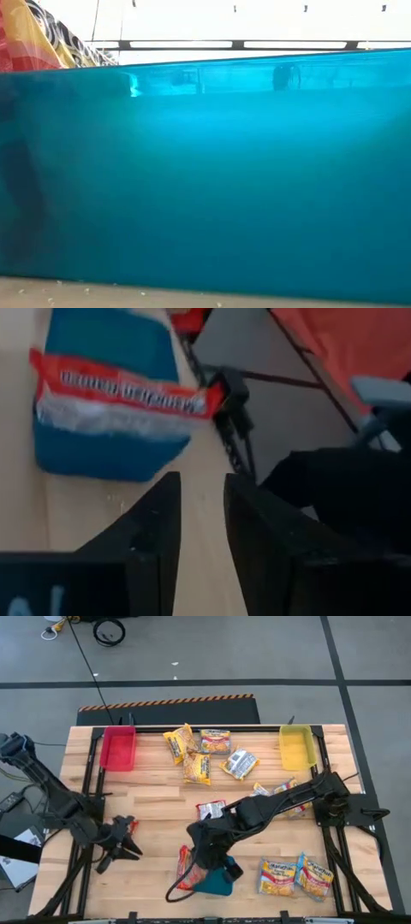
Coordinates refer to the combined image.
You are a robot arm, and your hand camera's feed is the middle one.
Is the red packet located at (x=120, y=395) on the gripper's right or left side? left
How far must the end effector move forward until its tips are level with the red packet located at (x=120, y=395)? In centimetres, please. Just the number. 13.8
